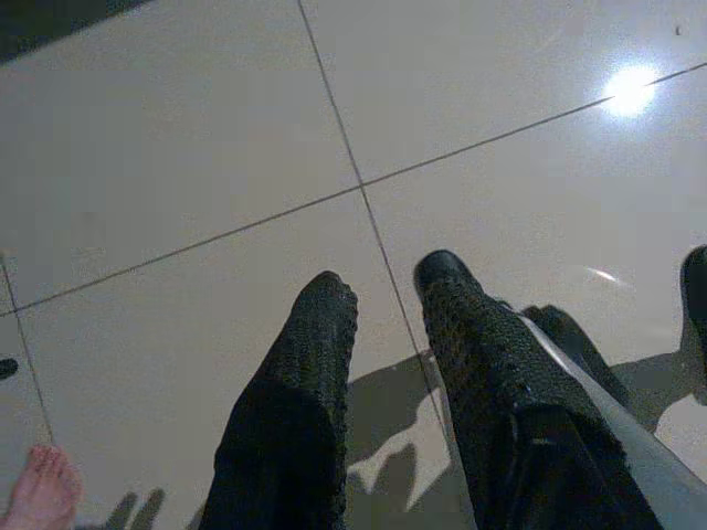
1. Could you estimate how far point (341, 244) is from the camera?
25.0 in
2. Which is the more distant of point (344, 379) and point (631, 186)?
point (631, 186)
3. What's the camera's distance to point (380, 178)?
24.9 in
